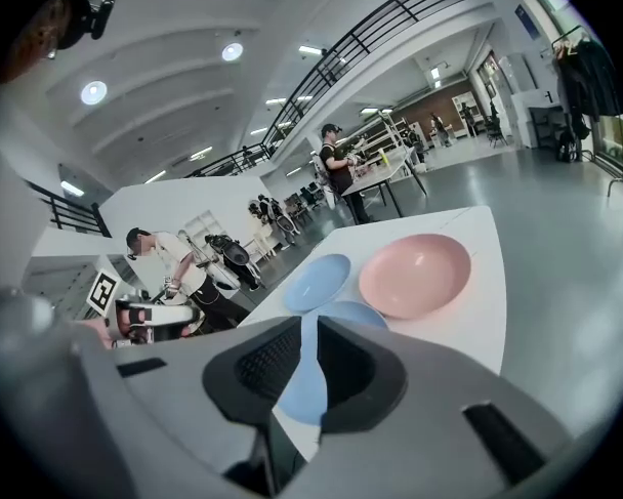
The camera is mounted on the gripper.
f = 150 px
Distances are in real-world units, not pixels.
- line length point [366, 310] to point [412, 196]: 2.90 m.
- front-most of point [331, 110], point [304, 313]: Point [304, 313].
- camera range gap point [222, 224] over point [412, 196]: 1.10 m.
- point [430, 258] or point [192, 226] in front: Point [430, 258].
